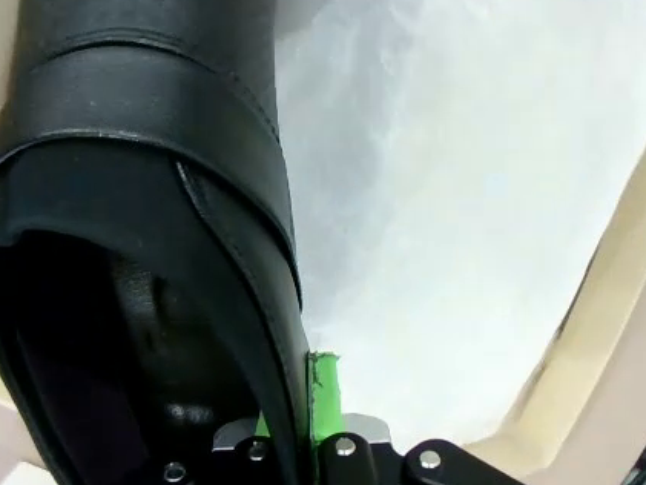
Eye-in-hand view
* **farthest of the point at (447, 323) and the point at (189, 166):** point at (447, 323)
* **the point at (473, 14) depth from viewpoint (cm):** 22.3
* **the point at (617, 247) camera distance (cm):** 35.1
